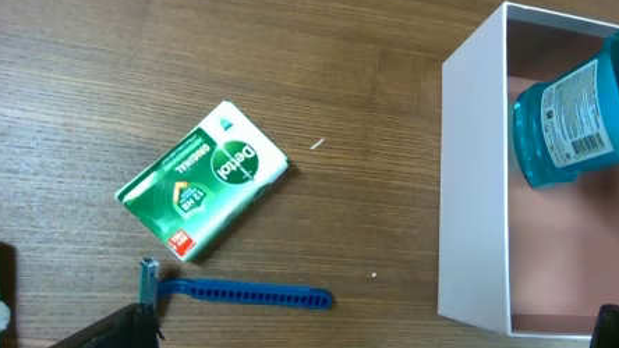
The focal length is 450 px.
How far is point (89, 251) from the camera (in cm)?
26.9
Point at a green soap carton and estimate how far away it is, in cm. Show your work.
Pixel: (198, 187)
Opposite edges: (150, 229), (256, 128)
Apparent size = √((256 - 150)² + (229 - 128)²) = 146 px
True size ≈ 8.4 cm
Depth = focal length × true size / apparent size = 450 × 8.4 / 146 = 25.9 cm
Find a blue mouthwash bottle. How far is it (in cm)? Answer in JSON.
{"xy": [604, 117], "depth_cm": 26.0}
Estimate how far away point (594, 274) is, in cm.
35.0
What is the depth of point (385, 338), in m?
0.302
